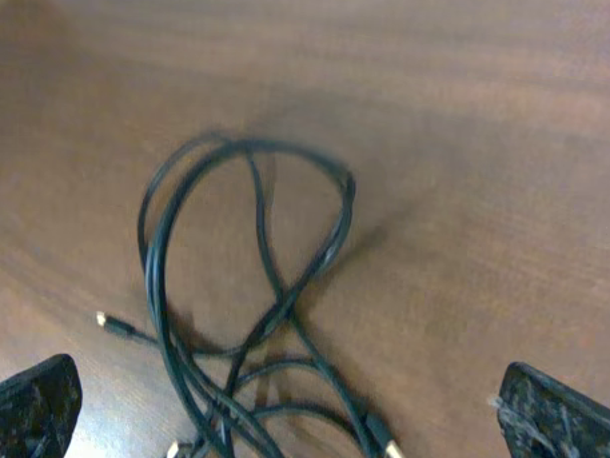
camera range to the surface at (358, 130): 345 millimeters.
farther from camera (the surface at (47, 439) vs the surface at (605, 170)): The surface at (605, 170).
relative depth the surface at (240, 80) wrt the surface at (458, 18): 59 millimeters.
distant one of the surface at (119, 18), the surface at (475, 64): The surface at (119, 18).
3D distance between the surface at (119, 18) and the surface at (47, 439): 599 millimeters.
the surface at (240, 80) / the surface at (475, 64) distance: 212 millimeters.
